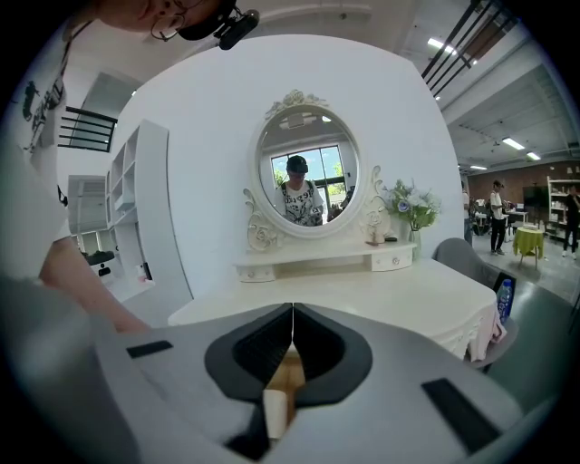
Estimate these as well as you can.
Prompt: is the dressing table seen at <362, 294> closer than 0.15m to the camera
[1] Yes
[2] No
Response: 2

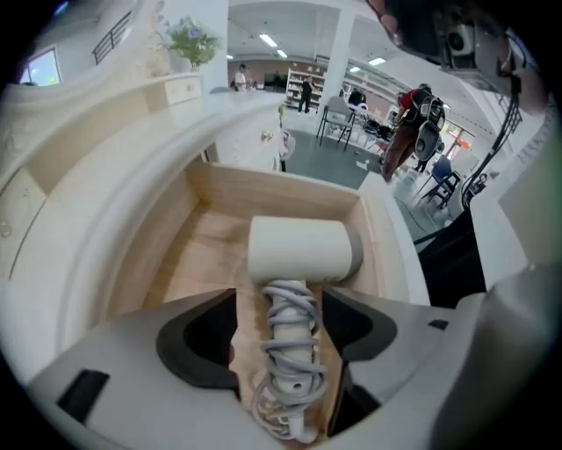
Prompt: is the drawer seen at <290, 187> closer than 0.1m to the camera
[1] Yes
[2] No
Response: 2

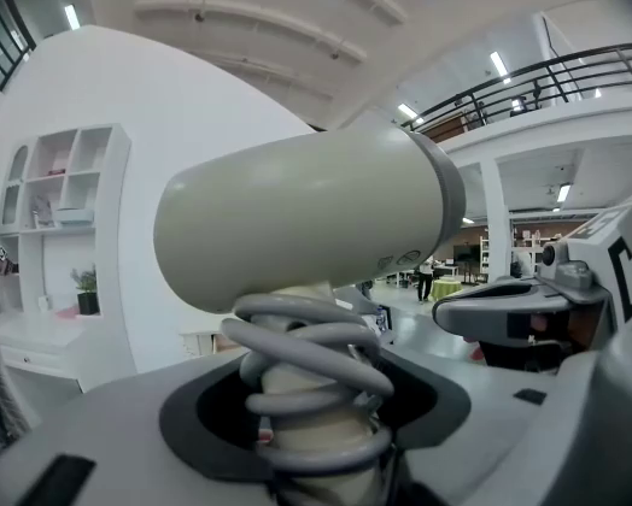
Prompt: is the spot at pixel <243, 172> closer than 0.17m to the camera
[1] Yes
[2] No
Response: 1

